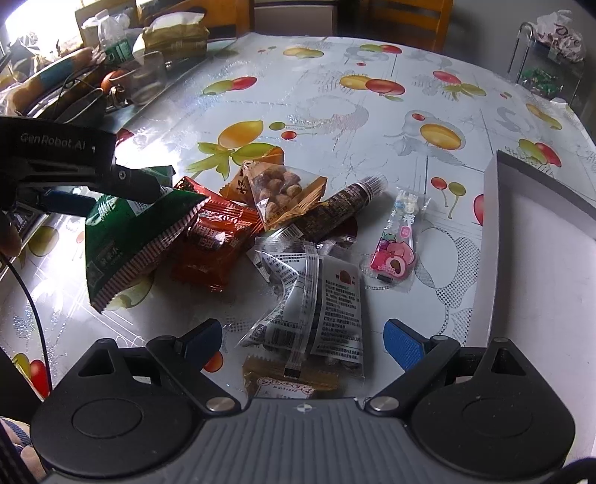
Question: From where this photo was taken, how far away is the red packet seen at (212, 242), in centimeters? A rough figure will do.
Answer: Around 20 cm.

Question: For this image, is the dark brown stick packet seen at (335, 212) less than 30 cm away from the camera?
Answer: Yep.

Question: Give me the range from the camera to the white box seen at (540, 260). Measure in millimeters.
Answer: It's 196 mm away.

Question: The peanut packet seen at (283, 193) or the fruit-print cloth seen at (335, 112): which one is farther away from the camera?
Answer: The fruit-print cloth lies farther out.

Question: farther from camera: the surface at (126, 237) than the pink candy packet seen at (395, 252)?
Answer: Nope.

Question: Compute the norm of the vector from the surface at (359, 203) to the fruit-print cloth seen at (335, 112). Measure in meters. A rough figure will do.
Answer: Estimated: 0.17 m.

